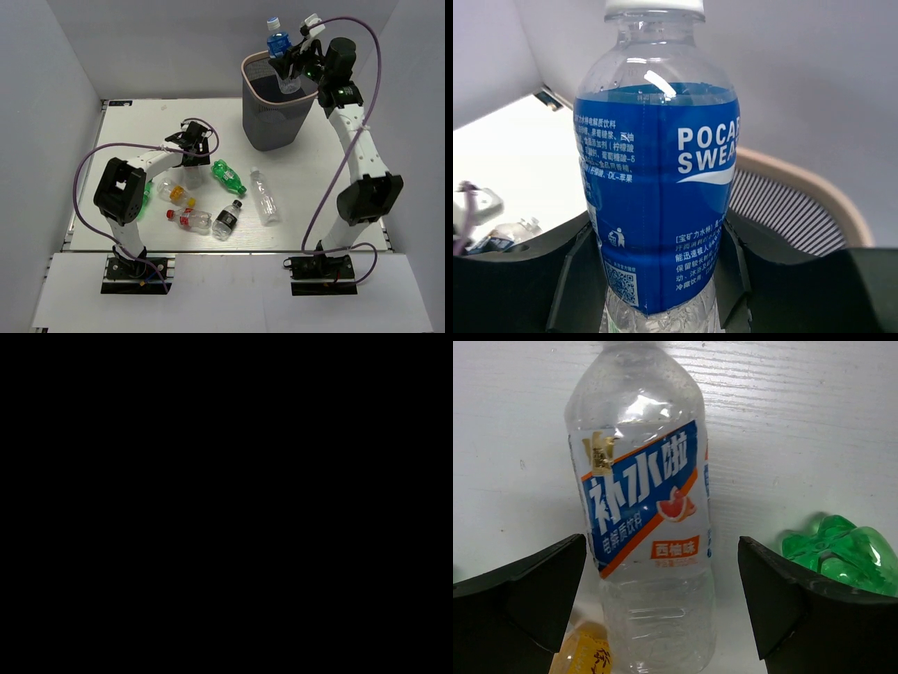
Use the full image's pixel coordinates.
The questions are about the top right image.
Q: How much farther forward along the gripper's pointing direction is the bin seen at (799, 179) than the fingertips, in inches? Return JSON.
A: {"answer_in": 4.3}
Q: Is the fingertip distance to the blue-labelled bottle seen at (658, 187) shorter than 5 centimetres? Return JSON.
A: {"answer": false}
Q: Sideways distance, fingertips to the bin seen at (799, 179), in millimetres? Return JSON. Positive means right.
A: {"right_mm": 149}
